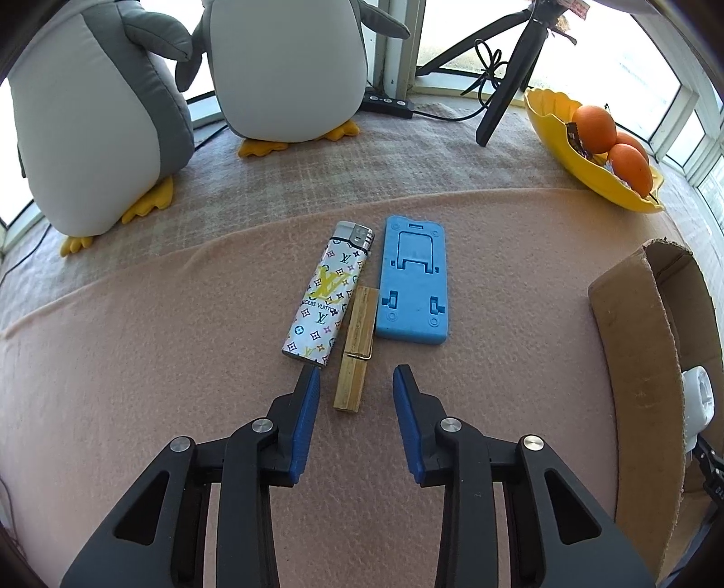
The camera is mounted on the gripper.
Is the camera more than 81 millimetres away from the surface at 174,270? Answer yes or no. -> yes
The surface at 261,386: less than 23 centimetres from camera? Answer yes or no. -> yes
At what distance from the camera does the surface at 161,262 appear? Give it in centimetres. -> Approximately 15.5 centimetres.
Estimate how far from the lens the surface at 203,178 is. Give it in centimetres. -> Roughly 19.0 centimetres from the viewpoint.
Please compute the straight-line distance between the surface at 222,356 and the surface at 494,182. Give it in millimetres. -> Around 233 millimetres, point to point.
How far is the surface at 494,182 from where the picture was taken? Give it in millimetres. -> 197 millimetres from the camera.
